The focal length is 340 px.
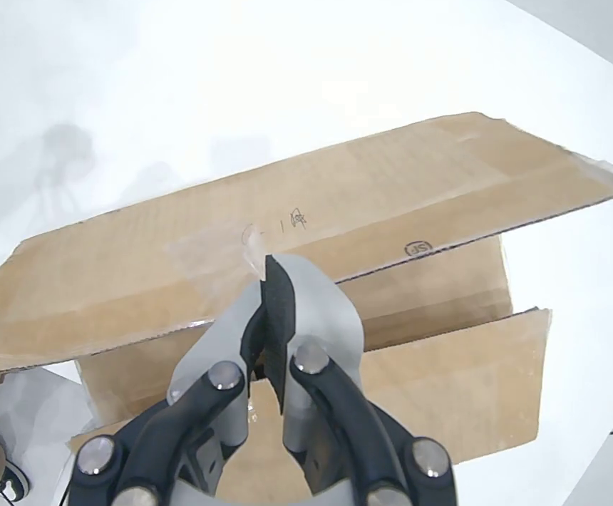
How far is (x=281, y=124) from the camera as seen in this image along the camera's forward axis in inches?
15.07

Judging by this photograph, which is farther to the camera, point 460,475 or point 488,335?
point 460,475

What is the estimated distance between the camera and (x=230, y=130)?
37.9 cm

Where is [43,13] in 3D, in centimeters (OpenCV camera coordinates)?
(-29.2, -26.8, 35.0)

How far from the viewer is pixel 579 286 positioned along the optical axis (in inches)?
16.78

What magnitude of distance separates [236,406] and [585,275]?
0.494 meters

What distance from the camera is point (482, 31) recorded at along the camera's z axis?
392 millimetres

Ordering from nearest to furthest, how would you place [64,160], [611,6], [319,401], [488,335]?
1. [319,401]
2. [488,335]
3. [64,160]
4. [611,6]

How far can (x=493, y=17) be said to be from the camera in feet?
1.286

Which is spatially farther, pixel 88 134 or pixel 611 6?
pixel 611 6

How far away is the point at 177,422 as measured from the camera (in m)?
0.068

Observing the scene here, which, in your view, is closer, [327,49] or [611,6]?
[327,49]

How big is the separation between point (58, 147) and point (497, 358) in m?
0.459

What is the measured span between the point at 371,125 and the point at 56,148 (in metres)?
0.355

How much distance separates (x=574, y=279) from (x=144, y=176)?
1.705 ft

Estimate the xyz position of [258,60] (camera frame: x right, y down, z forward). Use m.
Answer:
(-0.054, -0.207, 0.376)

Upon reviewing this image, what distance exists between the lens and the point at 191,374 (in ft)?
0.270

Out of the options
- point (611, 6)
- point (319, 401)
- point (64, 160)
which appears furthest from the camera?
point (611, 6)

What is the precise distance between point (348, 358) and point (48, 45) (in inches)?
18.71

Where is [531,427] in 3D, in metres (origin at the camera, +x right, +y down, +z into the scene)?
(0.142, 0.112, 0.221)

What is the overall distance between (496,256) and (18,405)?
4.097 ft

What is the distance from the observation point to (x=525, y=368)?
20.7 cm

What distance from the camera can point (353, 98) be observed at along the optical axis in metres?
0.387
